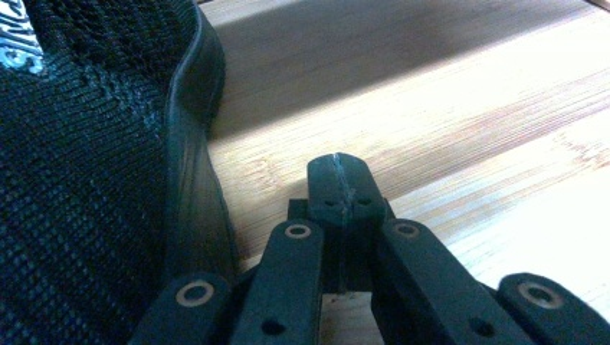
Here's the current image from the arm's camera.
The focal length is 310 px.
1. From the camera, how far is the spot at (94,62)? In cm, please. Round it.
It's 7 centimeters away.
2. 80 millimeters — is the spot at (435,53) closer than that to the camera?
no
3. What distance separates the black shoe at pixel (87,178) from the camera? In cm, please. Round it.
That's 6 centimeters.
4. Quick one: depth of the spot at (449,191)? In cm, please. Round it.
The camera is 11 centimeters from the spot at (449,191).
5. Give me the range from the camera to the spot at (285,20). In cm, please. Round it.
Roughly 19 centimeters from the viewpoint.
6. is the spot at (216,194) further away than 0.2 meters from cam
no
